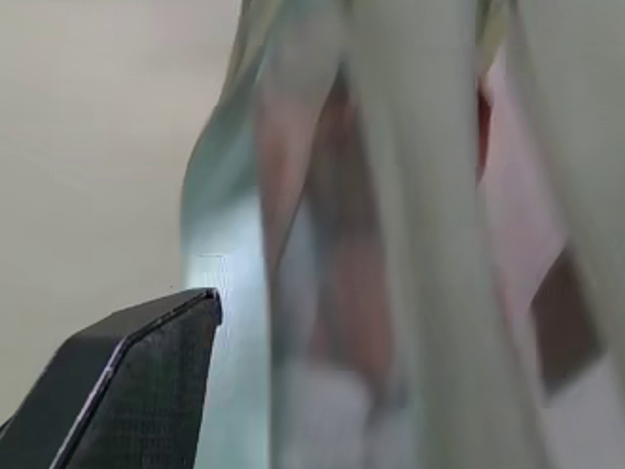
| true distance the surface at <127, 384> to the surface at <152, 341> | 0.8 centimetres |
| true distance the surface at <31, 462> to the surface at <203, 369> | 3.5 centimetres |
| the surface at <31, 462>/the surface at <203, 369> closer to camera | The surface at <31, 462> |
